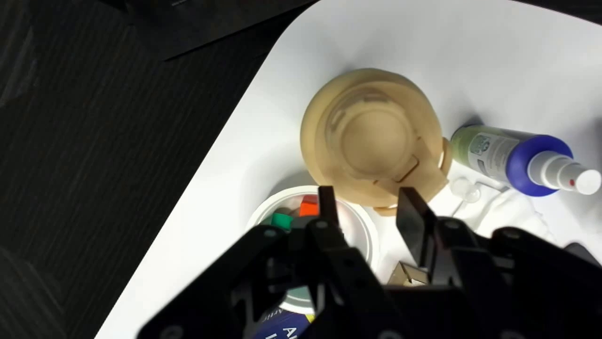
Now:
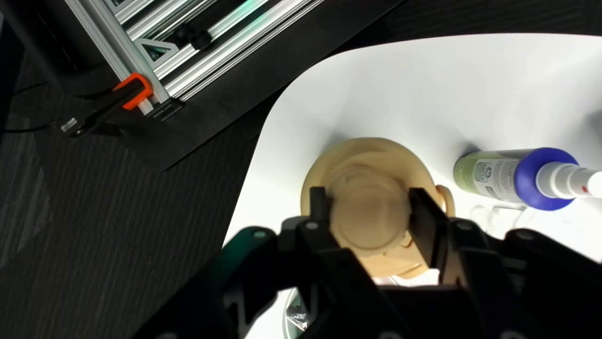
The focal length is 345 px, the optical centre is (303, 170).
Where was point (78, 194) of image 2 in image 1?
[67, 66]
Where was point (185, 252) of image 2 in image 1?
[167, 152]
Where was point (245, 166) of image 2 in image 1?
[244, 83]
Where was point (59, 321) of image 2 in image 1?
[31, 186]
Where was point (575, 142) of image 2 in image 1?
[577, 139]
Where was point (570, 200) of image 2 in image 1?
[554, 190]
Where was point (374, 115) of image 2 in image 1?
[392, 60]
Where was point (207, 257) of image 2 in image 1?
[187, 162]
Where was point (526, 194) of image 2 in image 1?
[515, 175]
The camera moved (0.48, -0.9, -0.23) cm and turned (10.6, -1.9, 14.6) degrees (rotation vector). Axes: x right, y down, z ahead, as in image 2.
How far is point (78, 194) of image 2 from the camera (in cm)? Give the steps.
Same point in image 1: (67, 66)
Lens distortion: small
With the camera's turn undone = (67, 66) rotated by (-10.6, 1.9, -14.6) degrees = (78, 191)
Disparity in y = 191 - 194 = -3 px, too small to triangulate
Estimated depth ≈ 120.8 cm
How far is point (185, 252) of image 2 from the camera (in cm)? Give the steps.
Same point in image 1: (167, 152)
Lens distortion: small
With the camera's turn undone = (167, 152) rotated by (-10.6, 1.9, -14.6) degrees = (186, 249)
Disparity in y = 249 - 252 = -3 px, too small to triangulate
Estimated depth ≈ 120.3 cm
